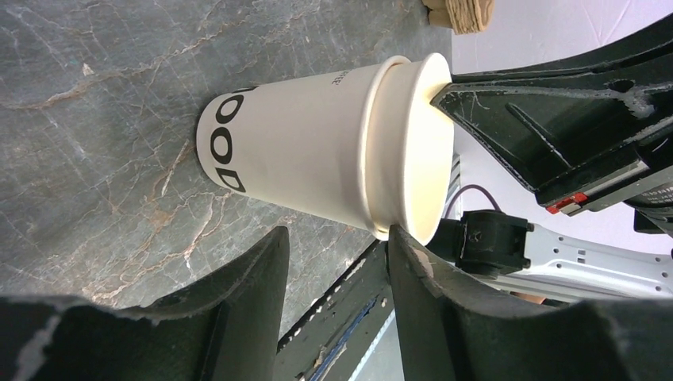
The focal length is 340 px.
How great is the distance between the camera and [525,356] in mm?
44

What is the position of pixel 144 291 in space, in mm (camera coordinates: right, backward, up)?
(-104, -179, -53)

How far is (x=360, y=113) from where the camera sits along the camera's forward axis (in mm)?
132

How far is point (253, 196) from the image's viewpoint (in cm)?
19.0

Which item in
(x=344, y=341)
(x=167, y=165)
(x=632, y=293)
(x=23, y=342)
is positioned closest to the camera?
(x=23, y=342)

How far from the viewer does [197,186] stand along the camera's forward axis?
0.661ft

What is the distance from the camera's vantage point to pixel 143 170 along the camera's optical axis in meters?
0.174

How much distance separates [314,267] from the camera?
1.018ft

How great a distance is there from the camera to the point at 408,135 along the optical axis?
12.4 cm

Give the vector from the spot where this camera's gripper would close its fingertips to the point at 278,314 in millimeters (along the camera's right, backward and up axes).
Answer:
(-20, 29, -25)

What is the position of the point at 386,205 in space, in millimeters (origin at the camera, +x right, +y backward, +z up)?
(17, -136, -5)

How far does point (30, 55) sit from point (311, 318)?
0.264m

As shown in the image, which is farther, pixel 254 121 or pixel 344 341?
pixel 344 341

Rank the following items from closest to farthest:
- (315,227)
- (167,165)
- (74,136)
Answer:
(74,136) < (167,165) < (315,227)

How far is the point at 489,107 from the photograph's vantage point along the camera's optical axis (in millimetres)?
176

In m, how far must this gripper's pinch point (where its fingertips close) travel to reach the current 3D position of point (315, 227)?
0.160

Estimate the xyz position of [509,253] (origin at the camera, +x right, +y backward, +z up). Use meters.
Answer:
(0.210, -0.427, -0.078)

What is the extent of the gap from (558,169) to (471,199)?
0.626 m

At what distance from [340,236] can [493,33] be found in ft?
1.755

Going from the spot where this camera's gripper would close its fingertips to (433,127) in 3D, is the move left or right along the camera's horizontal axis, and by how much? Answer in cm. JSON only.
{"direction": "right", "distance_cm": 5.1}

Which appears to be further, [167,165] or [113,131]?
[167,165]

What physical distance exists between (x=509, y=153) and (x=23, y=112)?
226 millimetres

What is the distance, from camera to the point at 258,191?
18.2cm

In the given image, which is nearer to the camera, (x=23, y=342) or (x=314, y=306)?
(x=23, y=342)

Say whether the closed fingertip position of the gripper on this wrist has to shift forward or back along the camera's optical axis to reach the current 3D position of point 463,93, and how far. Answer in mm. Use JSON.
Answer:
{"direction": "forward", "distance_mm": 23}

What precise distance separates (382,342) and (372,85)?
0.403 meters

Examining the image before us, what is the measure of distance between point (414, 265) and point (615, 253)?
1.491ft
